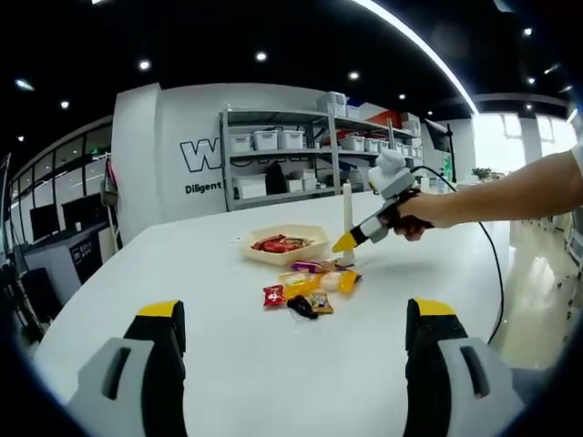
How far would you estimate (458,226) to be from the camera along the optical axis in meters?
0.453

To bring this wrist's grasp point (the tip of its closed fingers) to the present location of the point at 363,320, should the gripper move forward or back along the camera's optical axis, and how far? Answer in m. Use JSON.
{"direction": "forward", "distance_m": 0.073}

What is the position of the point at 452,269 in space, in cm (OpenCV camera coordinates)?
(28.4, 9.4, 25.1)

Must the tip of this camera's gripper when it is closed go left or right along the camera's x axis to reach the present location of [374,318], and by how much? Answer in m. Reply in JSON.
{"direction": "right", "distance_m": 0.100}

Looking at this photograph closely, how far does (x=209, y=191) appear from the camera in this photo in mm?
2510

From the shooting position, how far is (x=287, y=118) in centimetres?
262.5

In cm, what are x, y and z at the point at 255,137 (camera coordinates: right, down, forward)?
(-48.8, -99.4, 218.7)

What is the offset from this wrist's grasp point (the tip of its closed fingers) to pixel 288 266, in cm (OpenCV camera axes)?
(-1.1, 4.3, 24.0)

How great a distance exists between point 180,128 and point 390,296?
2.958 meters

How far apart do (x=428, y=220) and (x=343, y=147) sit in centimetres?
306.5

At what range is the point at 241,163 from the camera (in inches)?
105.32

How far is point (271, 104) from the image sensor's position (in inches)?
108.83

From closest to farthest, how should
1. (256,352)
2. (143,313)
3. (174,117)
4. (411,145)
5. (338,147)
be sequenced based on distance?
(143,313), (256,352), (174,117), (338,147), (411,145)

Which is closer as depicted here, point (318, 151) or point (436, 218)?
point (436, 218)

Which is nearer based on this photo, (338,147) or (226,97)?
(226,97)

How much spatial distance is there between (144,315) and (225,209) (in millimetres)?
2747

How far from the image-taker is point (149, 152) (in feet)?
5.995

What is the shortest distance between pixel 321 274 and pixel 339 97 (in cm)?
310.2

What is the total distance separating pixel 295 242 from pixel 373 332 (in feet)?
0.953

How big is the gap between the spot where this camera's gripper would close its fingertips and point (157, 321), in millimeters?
88

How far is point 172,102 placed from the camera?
79.42 inches

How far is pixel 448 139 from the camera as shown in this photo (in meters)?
1.537

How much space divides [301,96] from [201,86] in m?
1.757

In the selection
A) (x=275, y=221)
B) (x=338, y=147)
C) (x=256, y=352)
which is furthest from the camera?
(x=338, y=147)

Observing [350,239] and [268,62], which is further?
[268,62]

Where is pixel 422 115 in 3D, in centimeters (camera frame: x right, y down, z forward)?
(357.2, -288.4, 395.1)

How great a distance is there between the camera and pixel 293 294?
258mm
